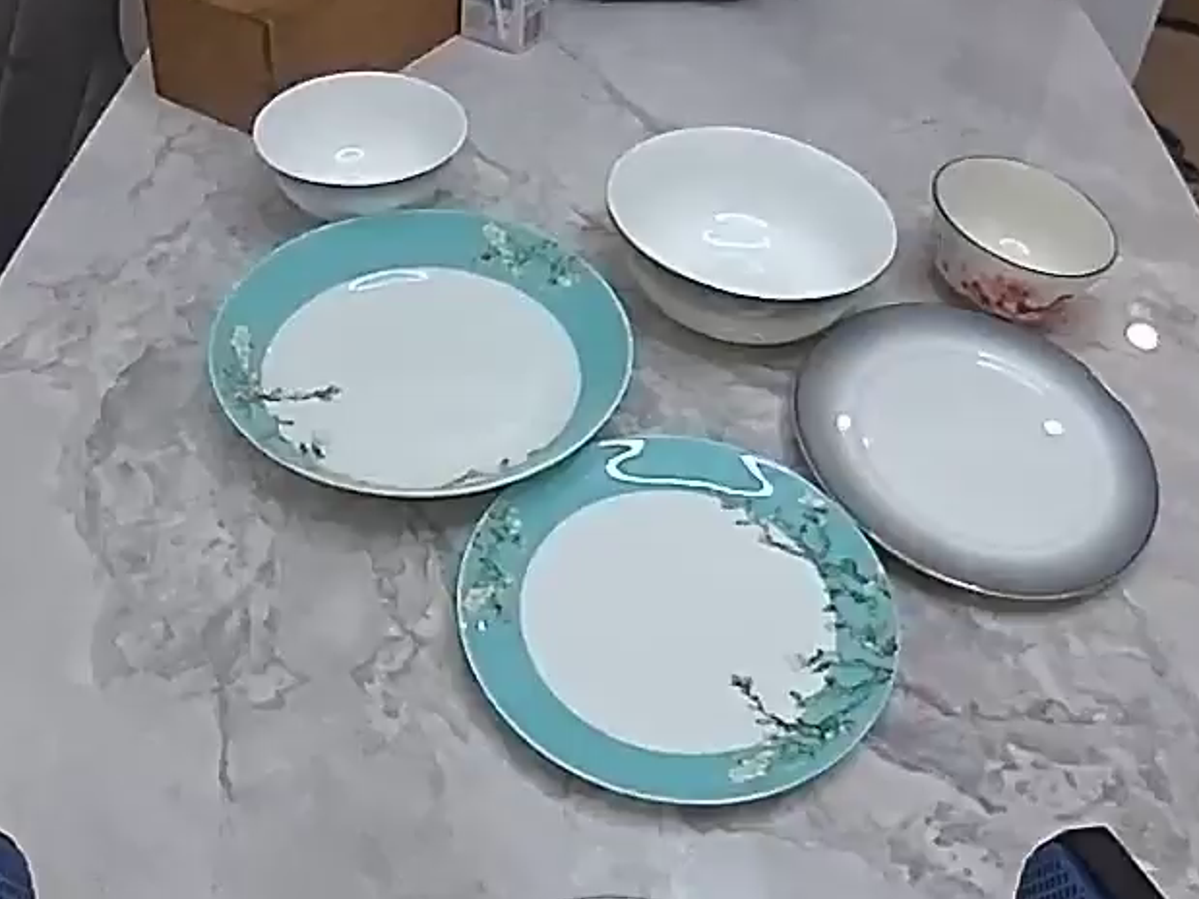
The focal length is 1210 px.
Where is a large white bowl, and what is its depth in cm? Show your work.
Pixel: (748, 231)
Endpoints: (614, 167), (863, 292)
Apparent span = sqrt((863 - 614)^2 + (292 - 167)^2) = 279 px
Real span: about 16.3 cm
Depth = focal length * real span / apparent span = 1210 * 16.3 / 279 = 70.7 cm
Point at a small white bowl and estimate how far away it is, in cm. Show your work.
Pixel: (361, 144)
Endpoints: (260, 154), (466, 131)
Apparent span = sqrt((466 - 260)^2 + (154 - 131)^2) = 207 px
Real span: about 12.3 cm
Depth = focal length * real span / apparent span = 1210 * 12.3 / 207 = 71.9 cm
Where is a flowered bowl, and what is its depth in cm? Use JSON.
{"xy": [1019, 241], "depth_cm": 69.4}
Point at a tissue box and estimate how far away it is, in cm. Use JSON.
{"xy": [299, 4], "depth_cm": 72.0}
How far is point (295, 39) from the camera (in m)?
0.733
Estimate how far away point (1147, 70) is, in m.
2.524
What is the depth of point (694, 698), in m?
0.500
